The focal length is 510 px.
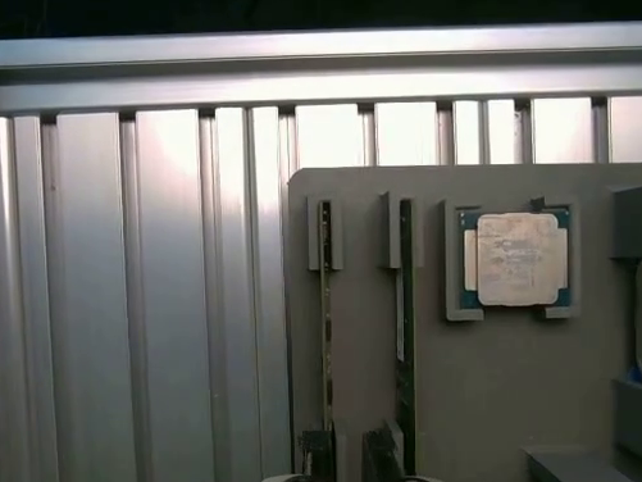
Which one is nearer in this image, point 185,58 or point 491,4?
point 185,58

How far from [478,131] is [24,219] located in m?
0.23

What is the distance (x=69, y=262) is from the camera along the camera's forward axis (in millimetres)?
250

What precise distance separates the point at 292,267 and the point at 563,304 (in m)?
0.13

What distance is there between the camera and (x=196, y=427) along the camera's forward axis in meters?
0.25

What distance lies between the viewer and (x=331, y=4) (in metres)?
1.06

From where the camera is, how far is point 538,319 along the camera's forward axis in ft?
0.81

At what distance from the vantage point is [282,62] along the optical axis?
0.847 feet

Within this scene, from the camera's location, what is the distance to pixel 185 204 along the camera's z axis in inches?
9.98

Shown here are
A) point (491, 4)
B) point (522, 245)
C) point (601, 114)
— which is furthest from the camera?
point (491, 4)

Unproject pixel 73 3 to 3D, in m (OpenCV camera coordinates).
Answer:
(-0.517, -0.496, 1.067)

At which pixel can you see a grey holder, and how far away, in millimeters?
(481,408), 246 millimeters

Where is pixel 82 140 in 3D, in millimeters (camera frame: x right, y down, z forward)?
(-120, -50, 253)

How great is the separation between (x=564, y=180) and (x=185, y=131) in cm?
19.0

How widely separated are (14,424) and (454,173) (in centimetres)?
25.5

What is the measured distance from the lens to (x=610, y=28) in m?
0.27

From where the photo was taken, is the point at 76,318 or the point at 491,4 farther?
the point at 491,4

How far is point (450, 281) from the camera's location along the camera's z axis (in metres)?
0.24
